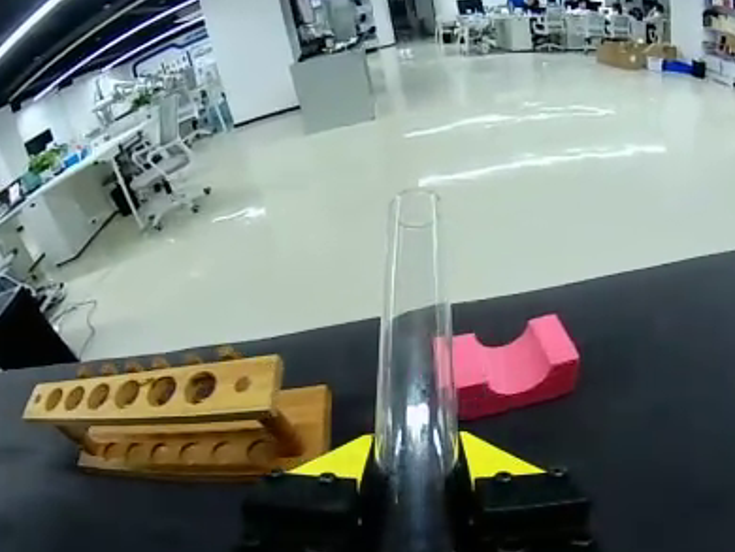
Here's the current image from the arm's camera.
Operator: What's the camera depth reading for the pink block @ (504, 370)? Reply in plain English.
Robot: Looks like 0.23 m.
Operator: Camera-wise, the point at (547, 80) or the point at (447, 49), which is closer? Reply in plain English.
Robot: It's the point at (547, 80).
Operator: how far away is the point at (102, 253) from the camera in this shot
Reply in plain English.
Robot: The depth is 2.79 m.
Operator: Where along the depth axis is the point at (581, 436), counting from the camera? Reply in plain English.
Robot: I'd say 0.20 m.
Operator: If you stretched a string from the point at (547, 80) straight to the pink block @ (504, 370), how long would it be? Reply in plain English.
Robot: Straight line: 4.63 m.
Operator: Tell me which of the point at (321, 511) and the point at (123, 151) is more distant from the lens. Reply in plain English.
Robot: The point at (123, 151), it's more distant.
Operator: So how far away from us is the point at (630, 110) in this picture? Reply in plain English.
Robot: About 2.84 m.
